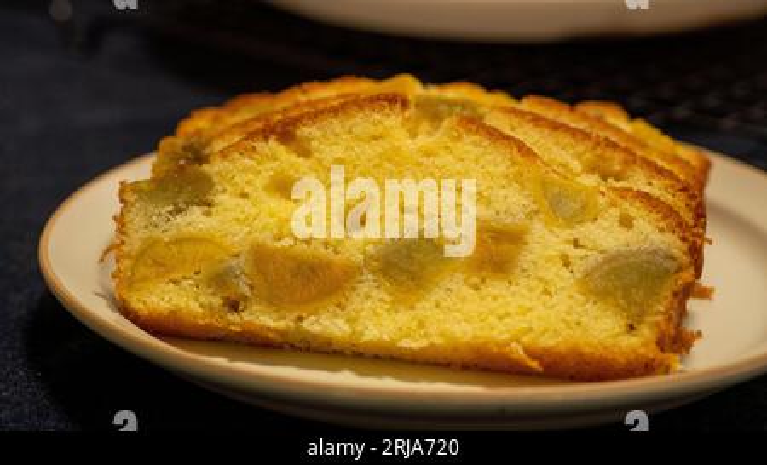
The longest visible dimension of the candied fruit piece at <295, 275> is 1.9 cm.
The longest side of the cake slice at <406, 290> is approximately 10.3 cm.
